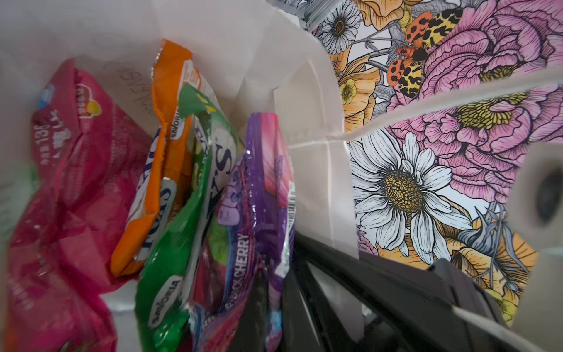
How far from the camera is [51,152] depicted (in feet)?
0.342

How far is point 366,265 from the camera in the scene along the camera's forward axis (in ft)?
0.311

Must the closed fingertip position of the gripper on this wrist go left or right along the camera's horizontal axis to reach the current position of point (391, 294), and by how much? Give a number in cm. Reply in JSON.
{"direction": "right", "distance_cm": 5.1}

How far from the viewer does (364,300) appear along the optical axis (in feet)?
0.298

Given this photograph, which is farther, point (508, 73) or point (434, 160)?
point (434, 160)

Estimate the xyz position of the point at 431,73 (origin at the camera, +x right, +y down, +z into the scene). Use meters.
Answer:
(0.330, -0.188, 0.414)

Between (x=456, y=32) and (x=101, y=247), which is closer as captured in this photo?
(x=101, y=247)

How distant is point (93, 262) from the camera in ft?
0.320

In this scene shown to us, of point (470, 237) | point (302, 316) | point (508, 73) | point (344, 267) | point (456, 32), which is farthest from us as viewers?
point (470, 237)

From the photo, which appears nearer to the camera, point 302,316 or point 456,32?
point 302,316

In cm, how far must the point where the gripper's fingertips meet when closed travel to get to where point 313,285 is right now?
2.8

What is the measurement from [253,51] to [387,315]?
15.4cm

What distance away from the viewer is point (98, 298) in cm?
9.2

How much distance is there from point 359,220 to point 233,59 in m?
0.587

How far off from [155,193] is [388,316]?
118 mm

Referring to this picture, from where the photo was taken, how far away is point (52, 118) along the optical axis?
0.365 ft

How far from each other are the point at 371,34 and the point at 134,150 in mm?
579

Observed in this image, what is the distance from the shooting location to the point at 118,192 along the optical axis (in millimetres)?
120

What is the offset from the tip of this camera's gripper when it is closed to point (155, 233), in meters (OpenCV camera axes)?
(-0.063, -0.019, 0.012)

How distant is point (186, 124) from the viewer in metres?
0.108

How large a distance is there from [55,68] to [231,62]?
0.357 ft

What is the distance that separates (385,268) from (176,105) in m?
0.138

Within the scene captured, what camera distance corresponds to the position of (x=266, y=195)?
0.249 feet

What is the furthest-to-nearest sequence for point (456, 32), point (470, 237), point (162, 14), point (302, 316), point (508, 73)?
point (470, 237) > point (456, 32) > point (508, 73) > point (162, 14) > point (302, 316)

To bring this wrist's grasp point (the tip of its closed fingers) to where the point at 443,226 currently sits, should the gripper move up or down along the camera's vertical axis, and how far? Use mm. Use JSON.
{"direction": "down", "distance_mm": 68}

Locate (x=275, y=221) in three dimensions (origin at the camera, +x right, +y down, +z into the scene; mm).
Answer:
(0, 19, 75)

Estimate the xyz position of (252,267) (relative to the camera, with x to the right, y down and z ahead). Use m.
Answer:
(-0.009, 0.037, 0.079)
